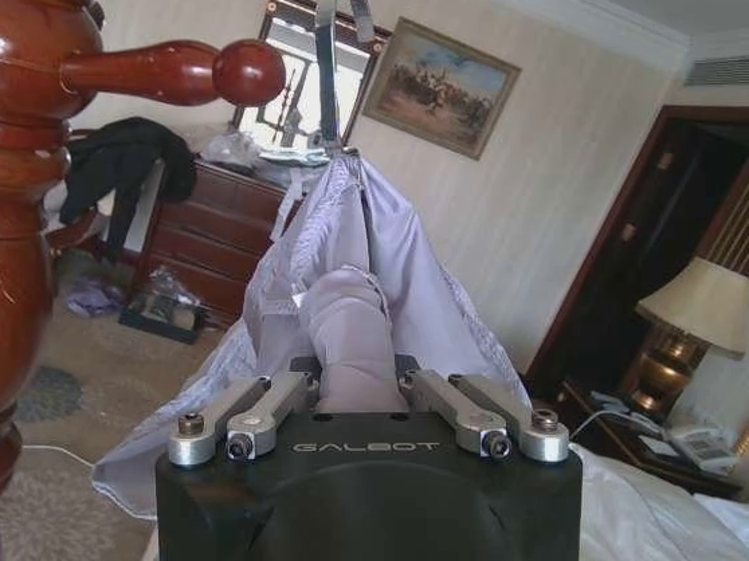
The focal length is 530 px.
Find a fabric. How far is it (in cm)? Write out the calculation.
Position in the image: (114, 159)
Edge pixels: (69, 223), (171, 132)
Apparent span = √((171 − 69)² + (223 − 132)²) = 137 px
True span ≈ 68.2 cm
Distance from the camera = focal length × true span / apparent span = 530 × 68.2 / 137 = 263.8 cm
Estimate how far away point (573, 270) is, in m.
3.633
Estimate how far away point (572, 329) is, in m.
3.610
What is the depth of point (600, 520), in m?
1.432
